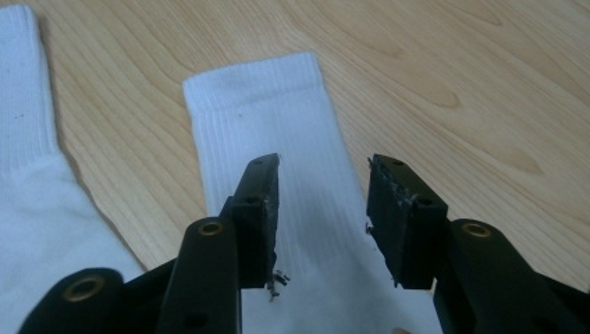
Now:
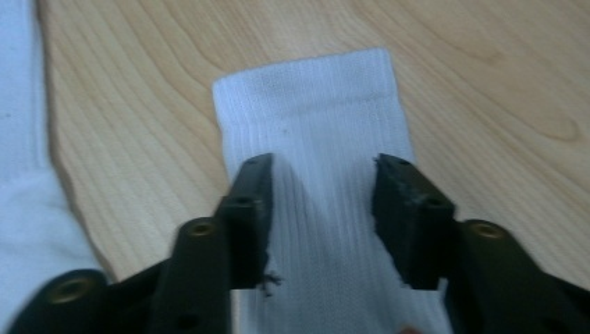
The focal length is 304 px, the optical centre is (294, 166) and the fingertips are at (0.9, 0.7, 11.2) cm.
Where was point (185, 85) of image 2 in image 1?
[166, 85]
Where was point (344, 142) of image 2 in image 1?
[285, 122]
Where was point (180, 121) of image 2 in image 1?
[163, 112]
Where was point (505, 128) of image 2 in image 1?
[408, 101]
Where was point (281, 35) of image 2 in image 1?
[239, 45]
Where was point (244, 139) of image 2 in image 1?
[208, 122]
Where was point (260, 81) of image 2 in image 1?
[219, 78]
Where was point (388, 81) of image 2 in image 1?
[316, 74]
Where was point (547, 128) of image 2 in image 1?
[437, 99]
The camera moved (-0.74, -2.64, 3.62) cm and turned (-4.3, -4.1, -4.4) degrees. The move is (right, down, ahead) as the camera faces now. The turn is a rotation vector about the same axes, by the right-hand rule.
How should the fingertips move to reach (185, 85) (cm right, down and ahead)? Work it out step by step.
Match in image 1: (166, 85)
Lens distortion: small
Without the rotation = (166, 85) rotated by (4.3, 4.1, 4.4) degrees = (196, 54)
Parallax in y = 54 - 85 = -31 px
Pixels from centre = 54 - 166 = -112 px
Depth = (focal length × move down - pixels from centre × move ahead) / parallax = (304 × (-2.64) - (-112) × 3.62) / (-31) = (-802.56 - (-405.44)) / (-31) = -397.12 / (-31) = 12.8 cm
Right of the camera = (x - centre x) × depth / focal length = (185 - 294) × 12.8 / 304 = -4.6 cm
Down from the camera = (y - centre y) × depth / focal length = (85 - 166) × 12.8 / 304 = -3.4 cm
From the fingertips = (right, down, depth) - fingertips = (-4.6, -3.4, 12.8) - (0.9, 0.7, 11.2) = (-5.5, -4.1, 1.6) cm
Is that point where the fingertips would close? no
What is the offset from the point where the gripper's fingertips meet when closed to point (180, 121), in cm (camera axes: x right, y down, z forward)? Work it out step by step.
Match in image 1: (163, 112)
Lens distortion: small
Without the rotation = (163, 112) rotated by (4.3, 4.1, 4.4) degrees = (191, 81)
Parallax in y = 81 - 121 = -40 px
Pixels from centre = 81 - 166 = -85 px
Depth = (focal length × move down - pixels from centre × move ahead) / parallax = (304 × (-2.64) - (-85) × 3.62) / (-40) = (-802.56 - (-307.7)) / (-40) = -494.86 / (-40) = 12.4 cm
Right of the camera = (x - centre x) × depth / focal length = (180 - 294) × 12.4 / 304 = -4.7 cm
Down from the camera = (y - centre y) × depth / focal length = (121 - 166) × 12.4 / 304 = -1.8 cm
From the fingertips = (right, down, depth) - fingertips = (-4.7, -1.8, 12.4) - (0.9, 0.7, 11.2) = (-5.6, -2.5, 1.2) cm
Is that point where the fingertips would close? no
